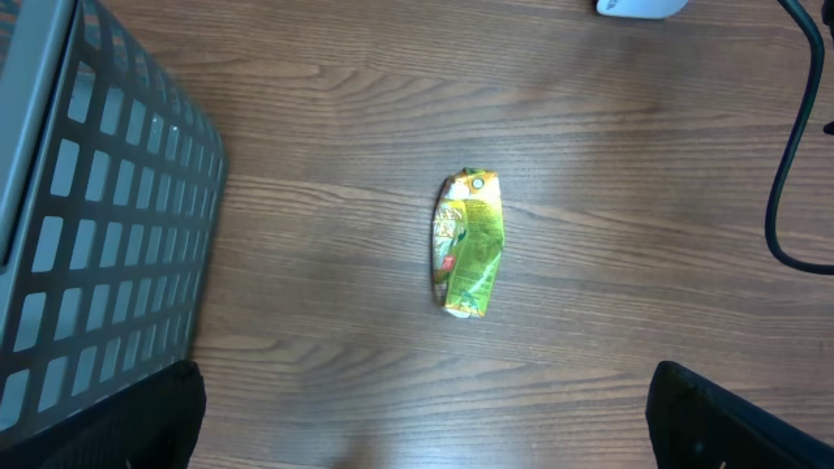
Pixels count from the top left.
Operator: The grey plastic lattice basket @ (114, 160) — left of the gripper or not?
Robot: yes
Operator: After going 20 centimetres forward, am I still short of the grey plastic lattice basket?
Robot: no
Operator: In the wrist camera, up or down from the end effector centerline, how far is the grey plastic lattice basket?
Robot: up: 0.8 centimetres
